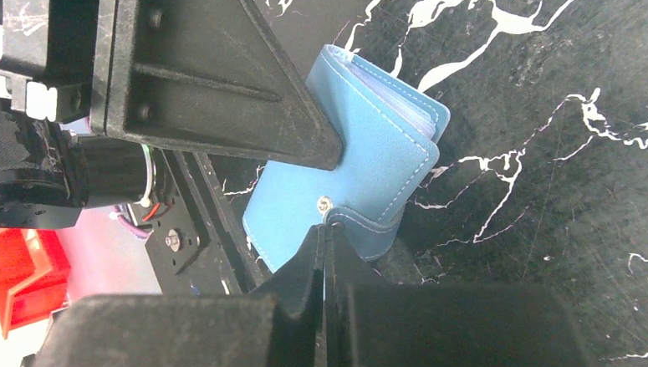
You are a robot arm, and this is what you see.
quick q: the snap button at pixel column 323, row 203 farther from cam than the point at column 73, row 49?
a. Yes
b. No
a
